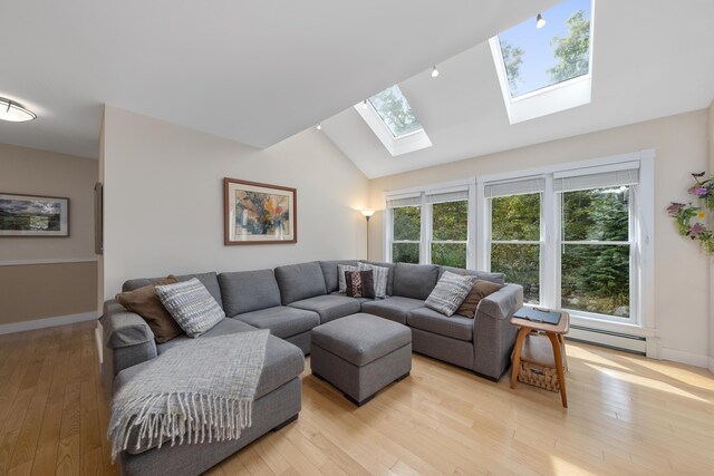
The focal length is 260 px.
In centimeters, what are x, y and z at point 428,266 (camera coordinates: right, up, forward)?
(94, -38, 340)

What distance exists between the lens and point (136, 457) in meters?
1.13

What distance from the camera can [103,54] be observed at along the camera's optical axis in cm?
169

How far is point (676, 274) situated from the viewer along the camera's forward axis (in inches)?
97.1

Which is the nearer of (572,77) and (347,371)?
(347,371)

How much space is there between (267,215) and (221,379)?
93.3 inches

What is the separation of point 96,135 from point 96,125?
389 mm

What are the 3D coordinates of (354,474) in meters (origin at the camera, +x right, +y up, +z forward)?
(-0.01, -1.22, 1.35)

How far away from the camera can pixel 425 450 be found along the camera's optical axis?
150 cm

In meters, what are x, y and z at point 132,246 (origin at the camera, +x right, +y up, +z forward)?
(-2.10, -0.08, 2.44)

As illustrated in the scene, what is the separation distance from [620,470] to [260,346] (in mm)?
2103

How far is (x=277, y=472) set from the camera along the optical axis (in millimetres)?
1366

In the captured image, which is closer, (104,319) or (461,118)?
(104,319)

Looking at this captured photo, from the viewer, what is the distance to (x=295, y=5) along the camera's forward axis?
1387 millimetres

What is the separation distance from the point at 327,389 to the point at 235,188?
2.41m

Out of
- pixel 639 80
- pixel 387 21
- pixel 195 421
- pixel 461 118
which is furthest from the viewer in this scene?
pixel 461 118

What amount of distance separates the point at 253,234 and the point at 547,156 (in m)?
3.72

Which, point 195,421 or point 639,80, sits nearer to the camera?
point 195,421

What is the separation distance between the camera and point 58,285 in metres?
3.58

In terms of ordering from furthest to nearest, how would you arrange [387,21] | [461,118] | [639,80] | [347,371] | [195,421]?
[461,118]
[639,80]
[347,371]
[387,21]
[195,421]

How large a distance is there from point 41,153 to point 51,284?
1.76 meters

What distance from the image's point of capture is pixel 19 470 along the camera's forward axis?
1.37m

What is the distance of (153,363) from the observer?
5.00 ft
